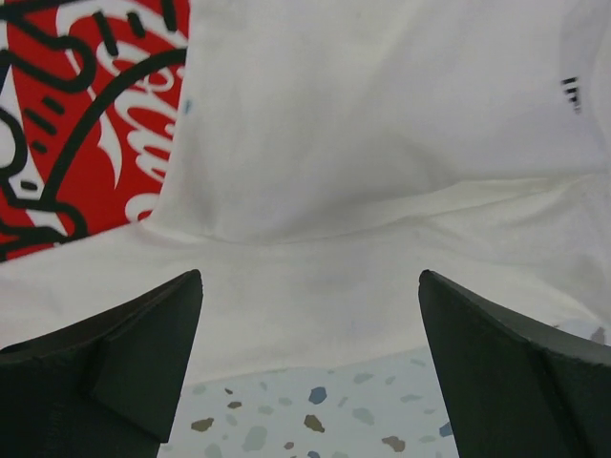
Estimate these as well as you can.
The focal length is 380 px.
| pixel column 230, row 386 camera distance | 26.1 cm |
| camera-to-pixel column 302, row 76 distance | 19.5 cm |
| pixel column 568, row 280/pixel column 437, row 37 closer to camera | pixel column 437, row 37 |
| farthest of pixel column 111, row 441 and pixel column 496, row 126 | pixel column 496, row 126 |
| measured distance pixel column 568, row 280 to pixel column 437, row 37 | 16.5 cm |
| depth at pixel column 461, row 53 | 19.0 cm |
